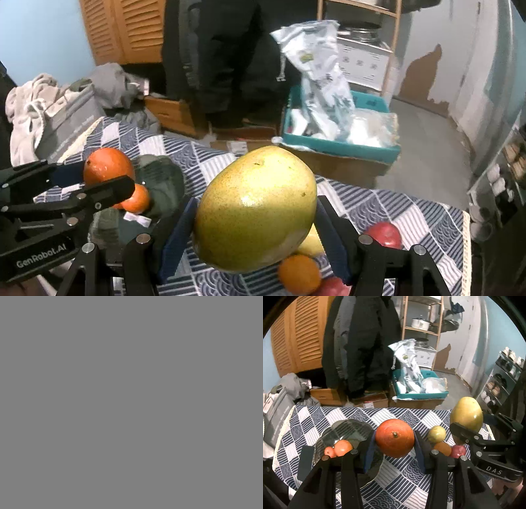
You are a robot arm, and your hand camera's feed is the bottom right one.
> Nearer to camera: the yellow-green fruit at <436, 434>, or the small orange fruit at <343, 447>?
the small orange fruit
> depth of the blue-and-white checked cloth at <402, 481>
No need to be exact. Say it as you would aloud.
twenty-three centimetres
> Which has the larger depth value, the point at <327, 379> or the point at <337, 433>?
the point at <327, 379>
